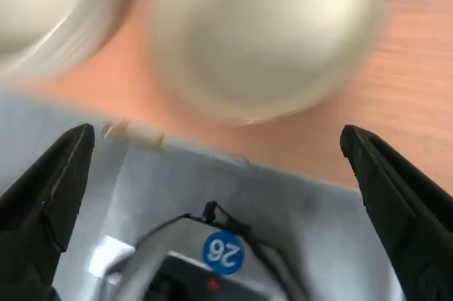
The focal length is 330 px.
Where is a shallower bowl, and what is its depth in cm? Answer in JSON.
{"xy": [262, 30], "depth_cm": 22.1}
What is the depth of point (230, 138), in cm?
21.6
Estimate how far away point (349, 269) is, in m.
0.829
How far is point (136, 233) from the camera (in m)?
1.080
